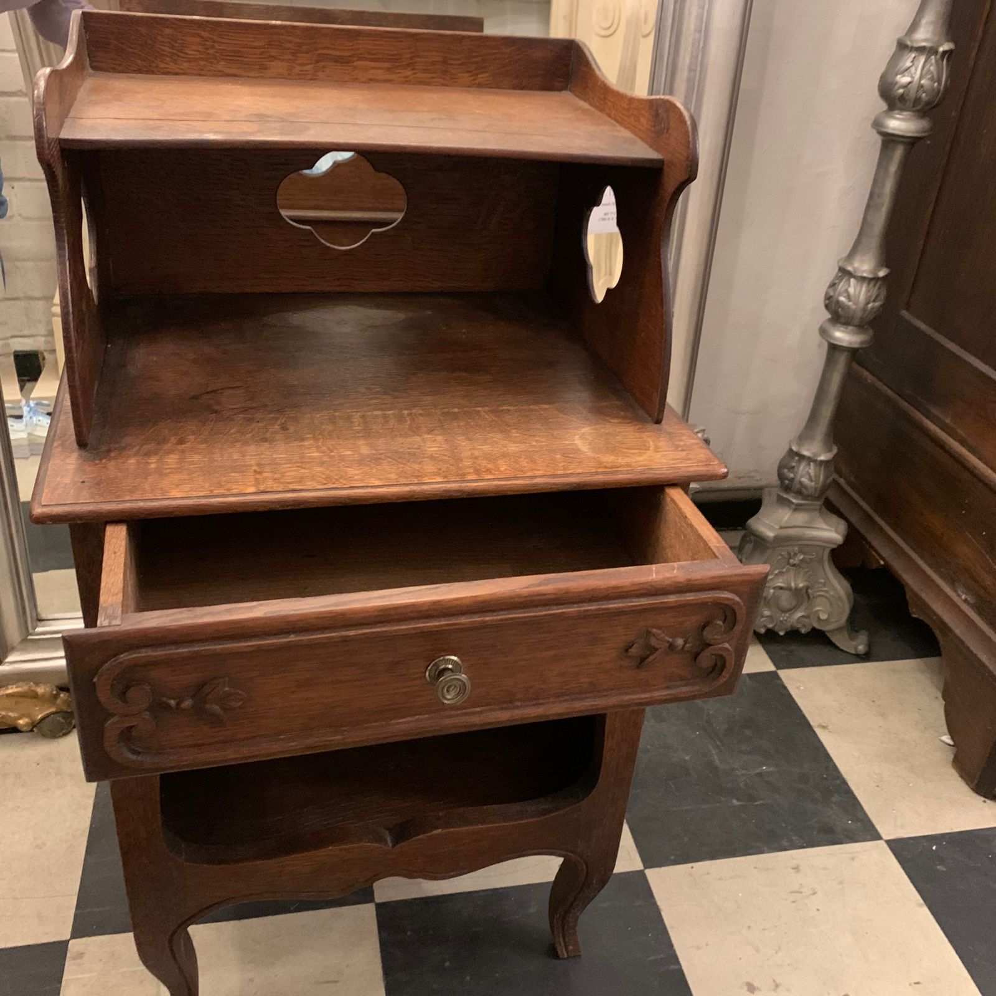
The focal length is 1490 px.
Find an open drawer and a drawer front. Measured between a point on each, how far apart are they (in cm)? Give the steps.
Open drawer: pixel (398, 622), depth ≈ 90.6 cm
Drawer front: pixel (389, 678), depth ≈ 92.8 cm
Difference across the image ≈ 3.8 cm
Depth difference = 92.8 - 90.6 = 2.2 cm
Distance = √(difference across the image² + depth difference²) = √(3.8² + 2.2²) = 4.4 cm
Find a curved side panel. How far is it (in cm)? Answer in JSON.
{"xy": [70, 229], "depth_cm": 95.5}
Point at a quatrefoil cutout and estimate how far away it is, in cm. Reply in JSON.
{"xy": [342, 200], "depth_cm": 121.9}
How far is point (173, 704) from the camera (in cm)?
89.6
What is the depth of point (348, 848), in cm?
106.6
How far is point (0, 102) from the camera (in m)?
1.229
